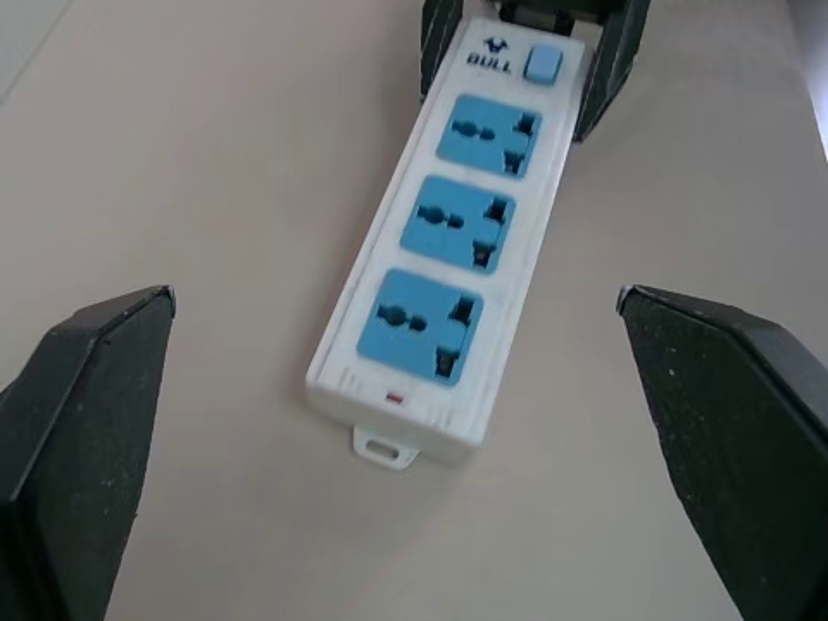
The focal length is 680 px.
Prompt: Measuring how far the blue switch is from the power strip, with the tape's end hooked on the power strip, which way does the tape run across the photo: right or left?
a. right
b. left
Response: a. right

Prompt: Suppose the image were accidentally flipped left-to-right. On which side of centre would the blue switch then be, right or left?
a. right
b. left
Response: b. left

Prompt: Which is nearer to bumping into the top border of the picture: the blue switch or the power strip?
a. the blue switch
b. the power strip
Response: a. the blue switch

